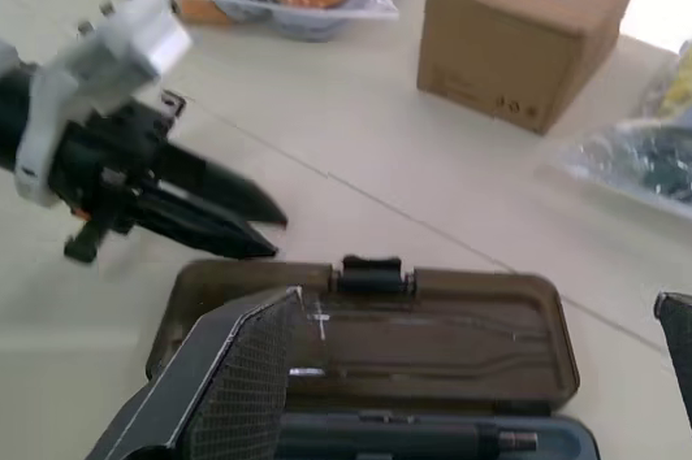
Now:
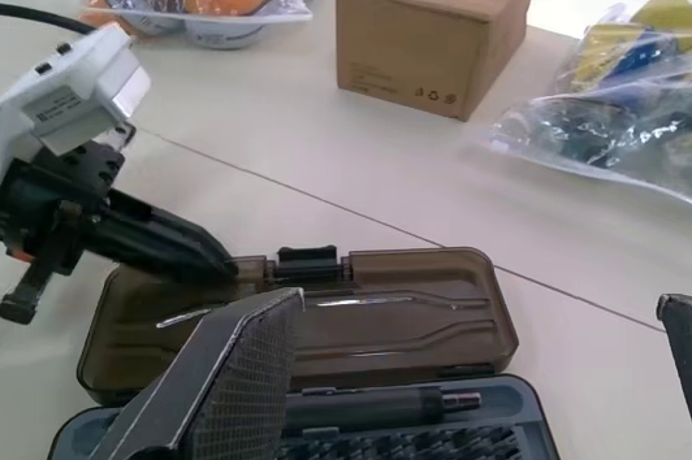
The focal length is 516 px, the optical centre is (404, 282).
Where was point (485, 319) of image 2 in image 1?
[546, 353]
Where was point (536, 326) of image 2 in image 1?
[600, 368]
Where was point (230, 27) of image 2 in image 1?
[316, 20]
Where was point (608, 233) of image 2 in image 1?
[685, 273]
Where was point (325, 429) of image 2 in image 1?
[379, 455]
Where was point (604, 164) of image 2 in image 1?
[690, 200]
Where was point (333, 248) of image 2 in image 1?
[398, 261]
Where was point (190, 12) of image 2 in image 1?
[279, 2]
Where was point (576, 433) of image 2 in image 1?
out of view
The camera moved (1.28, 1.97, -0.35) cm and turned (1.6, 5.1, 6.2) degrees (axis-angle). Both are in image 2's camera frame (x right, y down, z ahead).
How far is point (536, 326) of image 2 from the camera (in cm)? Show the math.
Match in image 1: (600, 368)
Lens distortion: small
With the camera's turn undone = (600, 368) rotated by (-1.6, -5.1, -6.2) degrees = (558, 361)
Parallax in y = 361 − 326 = 35 px
Pixels from centre = 361 − 282 = 79 px
Depth = (focal length × move down − pixels from centre × move ahead) / parallax = (516 × 1.97 − 79 × (-0.35)) / 35 = (1016.52 − (-27.65)) / 35 = 1044.17 / 35 = 29.8 cm
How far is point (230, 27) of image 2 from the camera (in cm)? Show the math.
Match in image 1: (316, 20)
Lens distortion: small
With the camera's turn undone = (316, 20) rotated by (-1.6, -5.1, -6.2) degrees = (242, 46)
Parallax in y = 46 − 27 = 19 px
Pixels from centre = 46 − 282 = -236 px
Depth = (focal length × move down − pixels from centre × move ahead) / parallax = (516 × 1.97 − (-236) × (-0.35)) / 19 = (1016.52 − 82.6) / 19 = 933.92 / 19 = 49.2 cm
